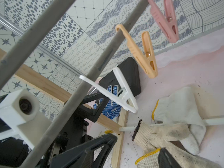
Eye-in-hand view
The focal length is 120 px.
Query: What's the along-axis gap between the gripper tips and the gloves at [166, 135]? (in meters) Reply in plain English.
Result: Looking down the gripper's axis, the fingertips are behind the gloves at [166, 135] by 0.141 m.
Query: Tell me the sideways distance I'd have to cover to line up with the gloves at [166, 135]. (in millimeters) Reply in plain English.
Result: The sideways correction needed to align the end effector with the gloves at [166, 135] is 100 mm right.
